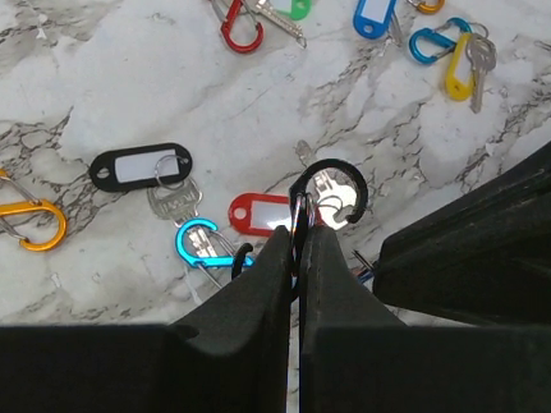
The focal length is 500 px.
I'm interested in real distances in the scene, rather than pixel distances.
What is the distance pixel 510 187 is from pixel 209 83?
197 millimetres

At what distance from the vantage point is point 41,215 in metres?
0.247

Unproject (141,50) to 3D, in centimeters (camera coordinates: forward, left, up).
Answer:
(27.4, 7.2, 8.4)

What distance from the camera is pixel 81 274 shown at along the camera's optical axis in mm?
244

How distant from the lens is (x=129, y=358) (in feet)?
0.110

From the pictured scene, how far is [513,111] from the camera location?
30.9 centimetres

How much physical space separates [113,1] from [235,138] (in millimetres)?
102

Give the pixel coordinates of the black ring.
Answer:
[331, 189]

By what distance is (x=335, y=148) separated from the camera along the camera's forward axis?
28.1 cm

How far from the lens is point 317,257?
11.3cm

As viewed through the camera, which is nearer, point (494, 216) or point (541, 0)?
point (494, 216)

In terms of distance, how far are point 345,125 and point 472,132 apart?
0.272 ft

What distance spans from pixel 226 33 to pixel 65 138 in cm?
10.1

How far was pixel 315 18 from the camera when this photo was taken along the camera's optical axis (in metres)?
0.297

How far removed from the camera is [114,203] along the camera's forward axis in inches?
9.99

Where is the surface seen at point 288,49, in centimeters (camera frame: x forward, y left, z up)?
(28.9, -0.8, 9.2)

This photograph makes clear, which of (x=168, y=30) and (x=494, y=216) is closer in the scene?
(x=494, y=216)

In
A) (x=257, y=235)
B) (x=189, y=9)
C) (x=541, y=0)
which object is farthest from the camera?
(x=541, y=0)
